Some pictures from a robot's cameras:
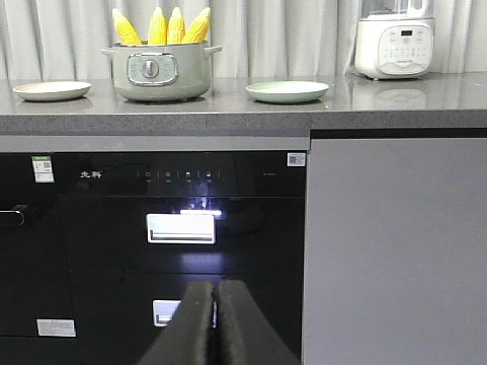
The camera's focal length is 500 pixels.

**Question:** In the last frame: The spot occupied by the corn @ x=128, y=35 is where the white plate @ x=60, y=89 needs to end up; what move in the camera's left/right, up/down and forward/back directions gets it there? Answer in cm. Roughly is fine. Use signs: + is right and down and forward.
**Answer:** (17, -17, 8)

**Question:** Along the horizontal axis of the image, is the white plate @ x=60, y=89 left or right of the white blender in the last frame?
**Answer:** left

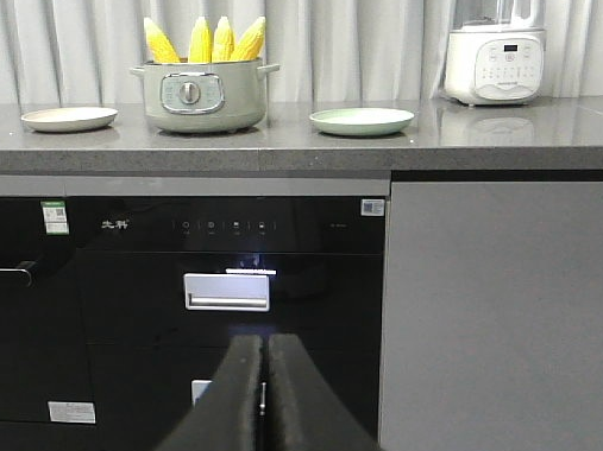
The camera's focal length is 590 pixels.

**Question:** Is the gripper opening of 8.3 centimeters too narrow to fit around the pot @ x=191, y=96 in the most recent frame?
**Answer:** Yes

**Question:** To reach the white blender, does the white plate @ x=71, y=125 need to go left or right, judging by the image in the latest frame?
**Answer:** right

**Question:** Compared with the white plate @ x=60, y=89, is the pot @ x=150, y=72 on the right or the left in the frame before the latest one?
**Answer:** right

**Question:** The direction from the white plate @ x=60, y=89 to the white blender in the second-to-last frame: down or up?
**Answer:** up

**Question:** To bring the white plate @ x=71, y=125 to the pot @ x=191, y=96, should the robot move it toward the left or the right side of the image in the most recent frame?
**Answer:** right

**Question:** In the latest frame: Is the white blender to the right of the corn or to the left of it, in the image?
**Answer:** right

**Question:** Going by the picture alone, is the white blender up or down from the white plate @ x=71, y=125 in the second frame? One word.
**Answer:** up

